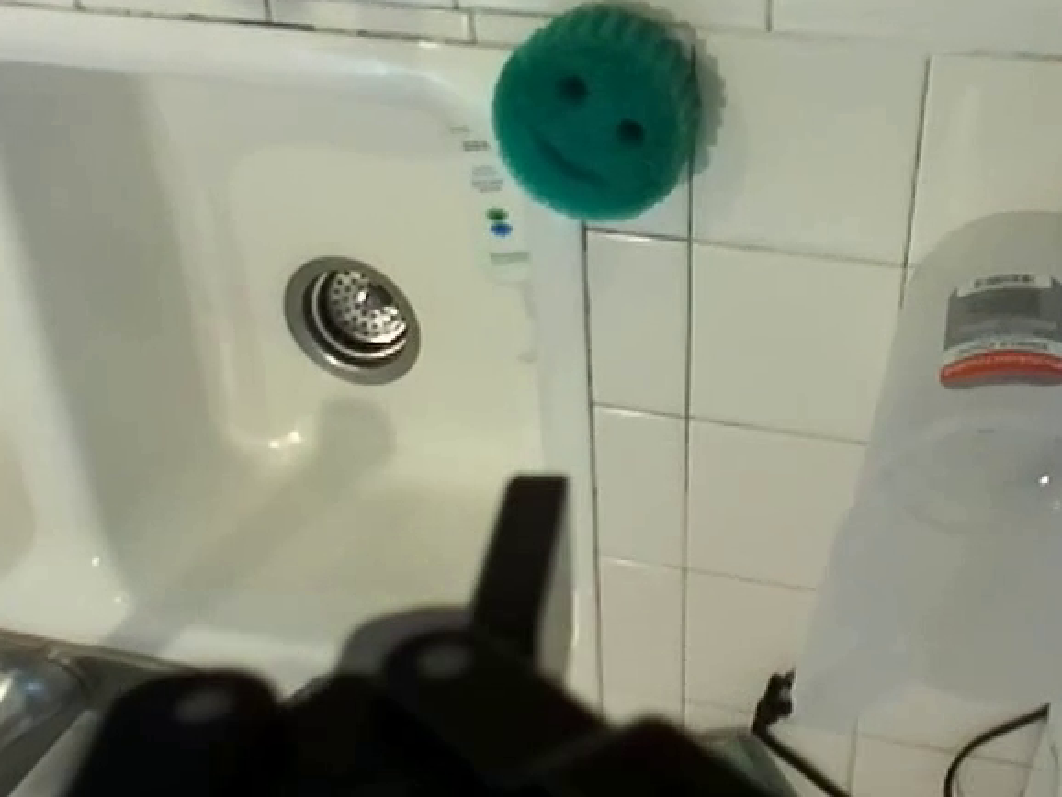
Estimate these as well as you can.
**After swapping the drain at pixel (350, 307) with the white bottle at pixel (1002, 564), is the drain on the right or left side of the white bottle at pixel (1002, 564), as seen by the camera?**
right

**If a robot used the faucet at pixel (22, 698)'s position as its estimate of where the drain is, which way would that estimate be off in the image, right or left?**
left

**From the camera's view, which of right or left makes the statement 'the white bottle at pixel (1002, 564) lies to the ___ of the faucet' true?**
right

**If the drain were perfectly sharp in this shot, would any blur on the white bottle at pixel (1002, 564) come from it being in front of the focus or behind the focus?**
in front of the focus

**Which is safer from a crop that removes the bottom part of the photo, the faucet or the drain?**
the drain

